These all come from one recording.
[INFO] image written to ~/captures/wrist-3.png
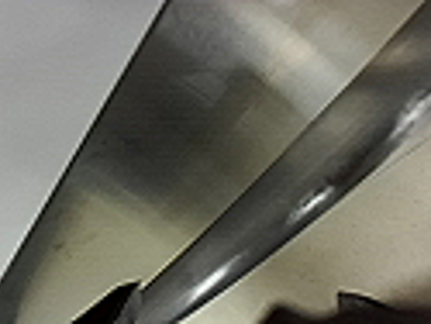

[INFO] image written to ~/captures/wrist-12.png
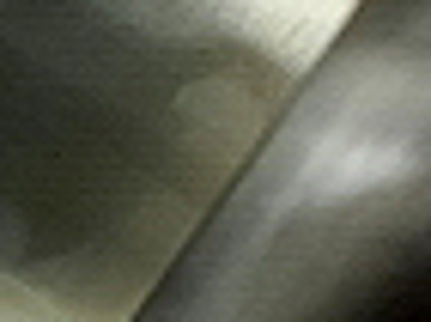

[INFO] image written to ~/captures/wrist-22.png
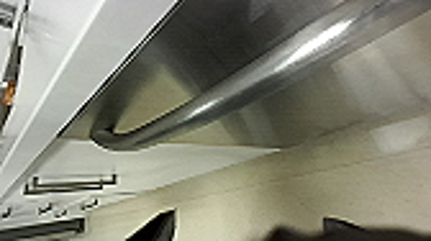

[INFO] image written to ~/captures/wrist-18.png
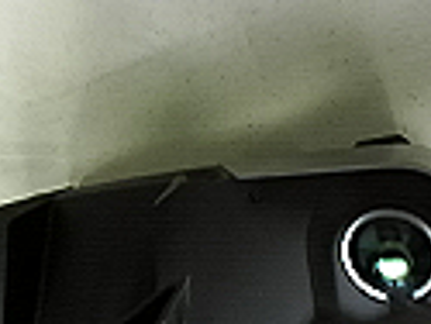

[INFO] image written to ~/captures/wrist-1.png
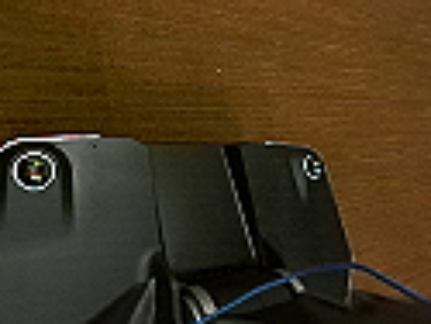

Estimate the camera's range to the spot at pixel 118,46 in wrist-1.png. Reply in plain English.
Depth: 85.3 centimeters.
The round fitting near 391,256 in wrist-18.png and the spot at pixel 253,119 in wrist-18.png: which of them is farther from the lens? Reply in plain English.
I'd go with the spot at pixel 253,119 in wrist-18.png.
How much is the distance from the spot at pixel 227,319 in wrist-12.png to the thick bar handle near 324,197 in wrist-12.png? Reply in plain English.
Close to 3.6 centimeters.
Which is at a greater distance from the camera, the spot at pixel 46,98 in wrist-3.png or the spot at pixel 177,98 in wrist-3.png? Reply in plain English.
Farther: the spot at pixel 177,98 in wrist-3.png
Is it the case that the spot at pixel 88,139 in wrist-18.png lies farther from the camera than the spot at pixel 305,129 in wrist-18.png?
Yes
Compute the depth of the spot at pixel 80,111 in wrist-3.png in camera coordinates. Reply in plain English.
It's about 11.1 centimeters away.
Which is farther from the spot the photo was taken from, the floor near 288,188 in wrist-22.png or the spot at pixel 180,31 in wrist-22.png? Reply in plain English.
It would be the floor near 288,188 in wrist-22.png.
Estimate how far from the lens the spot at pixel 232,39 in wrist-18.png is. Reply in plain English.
About 54.5 centimeters.
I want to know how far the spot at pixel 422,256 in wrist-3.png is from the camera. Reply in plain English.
It's roughly 75.1 centimeters from the lens.
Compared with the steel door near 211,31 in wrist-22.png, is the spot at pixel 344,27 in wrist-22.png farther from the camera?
No
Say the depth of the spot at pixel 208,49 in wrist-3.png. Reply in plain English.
The camera is 11.5 centimeters from the spot at pixel 208,49 in wrist-3.png.
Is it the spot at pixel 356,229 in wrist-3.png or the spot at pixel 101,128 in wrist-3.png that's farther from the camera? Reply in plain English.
The spot at pixel 356,229 in wrist-3.png lies farther out.
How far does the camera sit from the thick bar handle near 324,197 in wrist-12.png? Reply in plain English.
I'd say 12.4 centimeters.
